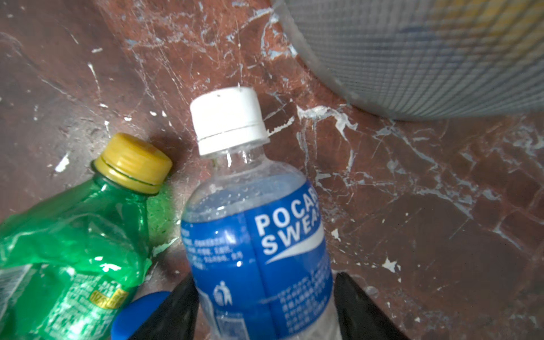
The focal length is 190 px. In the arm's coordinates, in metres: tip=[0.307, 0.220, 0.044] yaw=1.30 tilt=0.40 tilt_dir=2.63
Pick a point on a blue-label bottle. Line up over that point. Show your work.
Blue-label bottle: at (253, 229)
Going straight down, the gripper lands at: (262, 280)
Gap right in the picture ≈ -0.006 m
Gap up in the picture ≈ 0.034 m
Picture right, in the arm's axes = (cos(yaw), sin(yaw)) = (cos(1.30), sin(1.30)) = (0.267, 0.964)
Picture up, in the arm's axes = (-sin(yaw), cos(yaw)) = (-0.964, 0.267)
Move = gap right · picture right + gap up · picture up = -0.006 · (0.267, 0.964) + 0.034 · (-0.964, 0.267) = (-0.034, 0.003) m
Target = tip + move = (0.307, 0.220) + (-0.034, 0.003) = (0.273, 0.223) m
Length of the move = √((-0.034)² + 0.003²) = 0.034 m
Lined up before the move (within 0.02 m)? 0.034 ≥ 0.02, so no
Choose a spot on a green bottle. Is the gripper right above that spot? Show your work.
Green bottle: at (74, 241)
Going straight down, the gripper lands at: (262, 280)
Gap right in the picture ≈ -0.085 m
Gap up in the picture ≈ 0.022 m
Picture right, in the arm's axes = (cos(yaw), sin(yaw)) = (cos(1.30), sin(1.30)) = (0.267, 0.964)
Picture up, in the arm's axes = (-sin(yaw), cos(yaw)) = (-0.964, 0.267)
Move = gap right · picture right + gap up · picture up = -0.085 · (0.267, 0.964) + 0.022 · (-0.964, 0.267) = (-0.044, -0.076) m
Target = tip + move = (0.307, 0.220) + (-0.044, -0.076) = (0.263, 0.144) m
Length of the move = √((-0.044)² + (-0.076)²) = 0.088 m
Lined up (within 0.02 m)? 0.088 ≥ 0.02, so no
